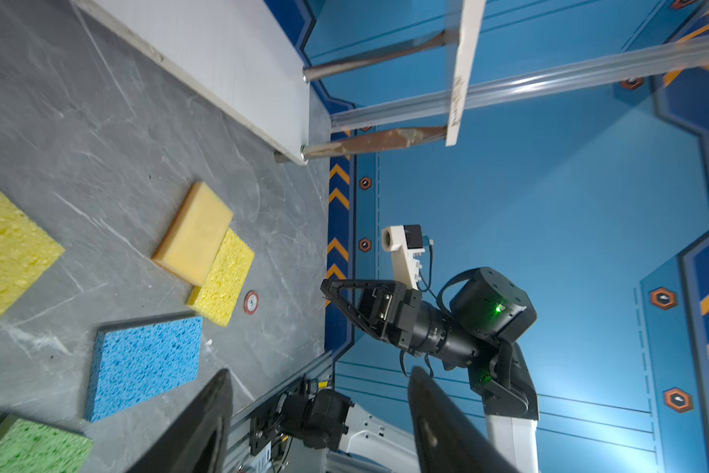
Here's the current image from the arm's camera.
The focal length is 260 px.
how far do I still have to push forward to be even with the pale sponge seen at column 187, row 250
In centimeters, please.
23.0 centimeters
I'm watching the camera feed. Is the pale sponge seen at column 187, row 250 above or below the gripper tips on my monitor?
Above
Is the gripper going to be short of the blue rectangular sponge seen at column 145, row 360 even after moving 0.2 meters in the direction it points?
No
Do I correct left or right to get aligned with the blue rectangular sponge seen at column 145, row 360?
Left
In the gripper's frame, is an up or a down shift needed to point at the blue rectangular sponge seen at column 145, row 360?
Down
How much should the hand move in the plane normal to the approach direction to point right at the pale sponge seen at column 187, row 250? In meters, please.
0.165 meters to the left, then 0.082 meters down
